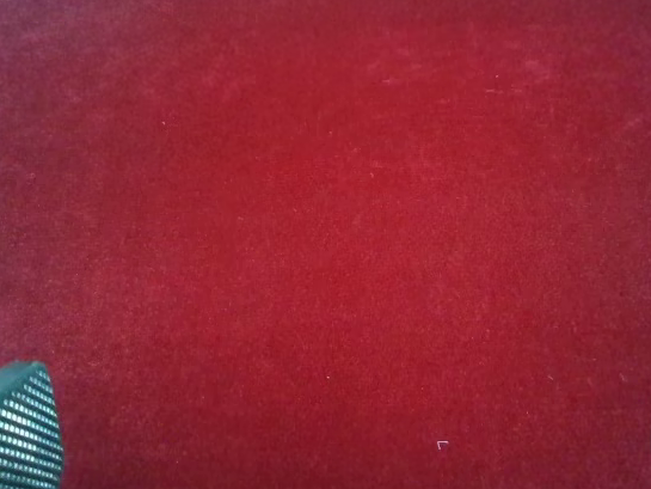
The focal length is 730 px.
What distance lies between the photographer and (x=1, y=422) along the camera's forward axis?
4.01 inches

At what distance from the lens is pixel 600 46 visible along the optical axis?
0.503m

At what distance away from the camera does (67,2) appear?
1.787 feet

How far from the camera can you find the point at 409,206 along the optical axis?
1.432ft

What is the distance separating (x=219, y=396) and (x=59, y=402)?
0.082m

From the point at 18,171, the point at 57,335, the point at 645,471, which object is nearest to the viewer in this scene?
the point at 645,471

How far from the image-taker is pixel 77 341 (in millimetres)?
397

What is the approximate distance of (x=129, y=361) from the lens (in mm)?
389

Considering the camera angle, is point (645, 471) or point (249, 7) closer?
point (645, 471)

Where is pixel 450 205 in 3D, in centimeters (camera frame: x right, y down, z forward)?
(7.5, -2.4, 43.5)

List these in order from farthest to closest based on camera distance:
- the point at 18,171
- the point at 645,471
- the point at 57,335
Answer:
the point at 18,171 → the point at 57,335 → the point at 645,471

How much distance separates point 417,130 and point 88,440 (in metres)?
0.265

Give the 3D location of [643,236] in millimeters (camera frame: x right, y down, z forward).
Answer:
(182, -5, 419)

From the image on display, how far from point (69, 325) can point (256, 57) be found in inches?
8.77

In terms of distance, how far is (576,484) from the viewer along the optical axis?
1.135ft

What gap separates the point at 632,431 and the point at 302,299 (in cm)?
18.0

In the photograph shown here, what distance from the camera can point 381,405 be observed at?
37.0cm

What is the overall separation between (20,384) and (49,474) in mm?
19

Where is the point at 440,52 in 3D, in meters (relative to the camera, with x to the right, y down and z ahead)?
(0.080, -0.134, 0.504)

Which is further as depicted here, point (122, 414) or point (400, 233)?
point (400, 233)

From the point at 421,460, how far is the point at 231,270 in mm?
148

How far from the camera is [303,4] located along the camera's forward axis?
21.08 inches

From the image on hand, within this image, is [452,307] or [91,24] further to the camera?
[91,24]
